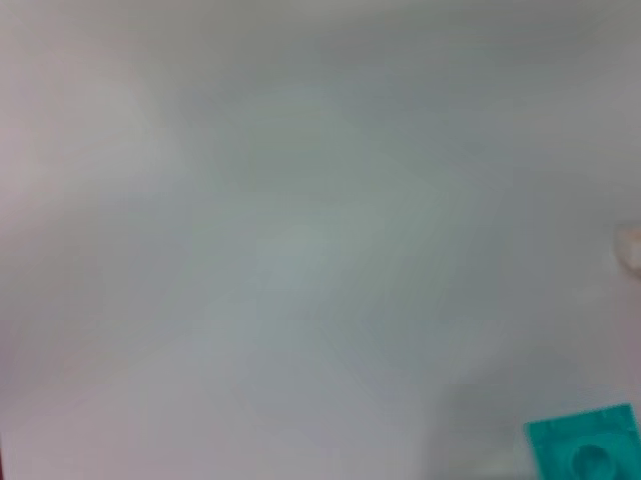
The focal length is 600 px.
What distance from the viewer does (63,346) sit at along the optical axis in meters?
0.245

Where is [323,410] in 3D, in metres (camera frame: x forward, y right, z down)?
(0.221, -0.001, 0.061)

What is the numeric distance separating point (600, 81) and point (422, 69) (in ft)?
0.225

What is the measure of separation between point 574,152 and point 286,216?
0.371 ft

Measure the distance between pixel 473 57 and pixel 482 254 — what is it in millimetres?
83

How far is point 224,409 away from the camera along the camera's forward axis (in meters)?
0.228

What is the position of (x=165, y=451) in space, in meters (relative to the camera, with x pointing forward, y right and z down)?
(0.227, -0.060, 0.077)

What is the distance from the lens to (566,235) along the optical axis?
224 millimetres

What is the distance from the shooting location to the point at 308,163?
24.9 cm

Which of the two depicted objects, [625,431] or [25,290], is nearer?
[625,431]

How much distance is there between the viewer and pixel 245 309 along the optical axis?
23.7 cm

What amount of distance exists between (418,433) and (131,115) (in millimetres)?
179

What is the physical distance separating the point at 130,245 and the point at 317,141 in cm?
8.9

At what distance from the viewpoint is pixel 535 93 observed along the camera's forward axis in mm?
240

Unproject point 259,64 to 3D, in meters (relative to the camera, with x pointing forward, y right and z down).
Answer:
(0.264, -0.029, -0.078)

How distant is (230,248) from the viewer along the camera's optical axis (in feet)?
0.803

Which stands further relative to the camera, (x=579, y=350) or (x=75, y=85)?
(x=75, y=85)

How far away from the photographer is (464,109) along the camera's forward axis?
243mm

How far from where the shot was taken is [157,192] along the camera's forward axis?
25.7cm

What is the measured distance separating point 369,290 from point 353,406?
0.043 meters

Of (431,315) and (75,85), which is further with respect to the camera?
(75,85)
